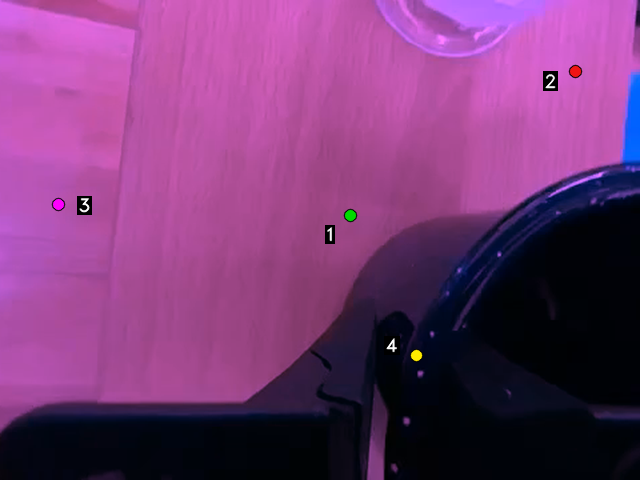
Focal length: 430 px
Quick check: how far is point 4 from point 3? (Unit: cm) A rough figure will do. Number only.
27
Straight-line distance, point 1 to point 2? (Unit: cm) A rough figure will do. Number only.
12
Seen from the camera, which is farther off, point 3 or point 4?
point 3
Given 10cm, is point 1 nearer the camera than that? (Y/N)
N
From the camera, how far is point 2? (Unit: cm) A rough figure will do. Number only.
18
